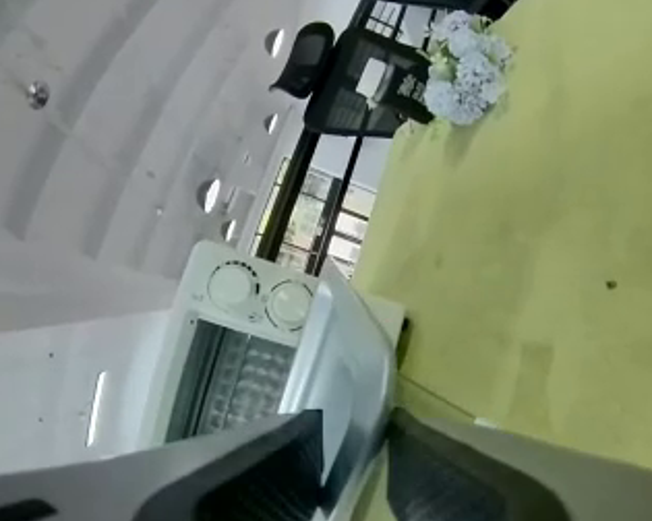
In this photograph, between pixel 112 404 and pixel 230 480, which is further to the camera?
pixel 112 404

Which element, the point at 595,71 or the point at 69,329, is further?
the point at 69,329

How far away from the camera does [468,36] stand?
1.061 ft

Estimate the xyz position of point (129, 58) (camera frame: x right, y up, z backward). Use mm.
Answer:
(-2389, 2399, -3081)

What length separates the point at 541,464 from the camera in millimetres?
58

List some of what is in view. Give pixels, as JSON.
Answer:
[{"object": "lip", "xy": [346, 381]}]

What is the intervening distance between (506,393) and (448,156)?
353 mm

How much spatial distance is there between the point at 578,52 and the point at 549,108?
0.06 meters

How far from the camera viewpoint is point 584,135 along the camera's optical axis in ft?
0.62

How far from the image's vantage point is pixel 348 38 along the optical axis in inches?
41.25

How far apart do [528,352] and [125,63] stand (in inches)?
178.15

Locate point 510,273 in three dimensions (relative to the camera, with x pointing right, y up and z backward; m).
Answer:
(0.156, -0.011, -0.239)

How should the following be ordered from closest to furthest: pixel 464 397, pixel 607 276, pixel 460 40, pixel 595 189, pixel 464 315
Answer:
pixel 607 276
pixel 595 189
pixel 464 397
pixel 464 315
pixel 460 40

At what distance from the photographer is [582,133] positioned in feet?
0.63

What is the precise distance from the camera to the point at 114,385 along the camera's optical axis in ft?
14.22

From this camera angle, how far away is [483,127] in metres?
0.35

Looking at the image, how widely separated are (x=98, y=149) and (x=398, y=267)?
420.6cm

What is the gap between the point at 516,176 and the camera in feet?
0.87
